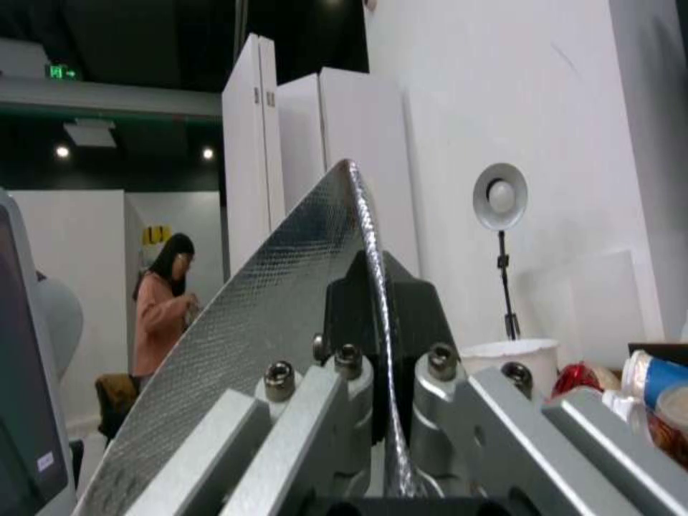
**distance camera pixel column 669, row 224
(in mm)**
819 mm.

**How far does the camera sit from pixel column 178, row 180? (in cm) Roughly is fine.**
561 cm.

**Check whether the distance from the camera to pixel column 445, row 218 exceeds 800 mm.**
Yep.

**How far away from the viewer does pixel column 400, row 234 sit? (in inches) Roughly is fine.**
62 in.

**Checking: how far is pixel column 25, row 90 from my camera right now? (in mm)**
3443 mm.

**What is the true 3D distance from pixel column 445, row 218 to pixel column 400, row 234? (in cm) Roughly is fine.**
22 cm.

